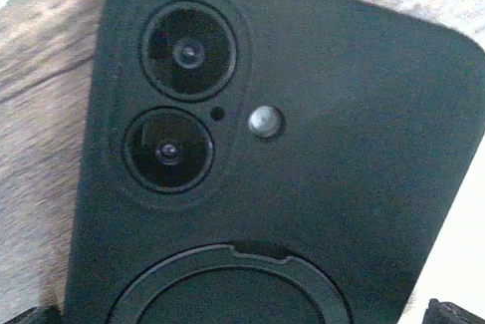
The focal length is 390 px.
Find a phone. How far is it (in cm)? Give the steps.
Position in the image: (286, 129)
Opposite edges: (80, 180), (441, 225)
Size in the image = √((441 - 80)² + (225 - 180)²) = 364 px
Real size ≈ 7.9 cm
Distance from the camera = focal length · real size / size in the image = 390 · 7.9 / 364 = 8.5 cm
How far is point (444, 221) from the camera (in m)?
0.088
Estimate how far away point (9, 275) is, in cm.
9.1
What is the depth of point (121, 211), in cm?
8.1
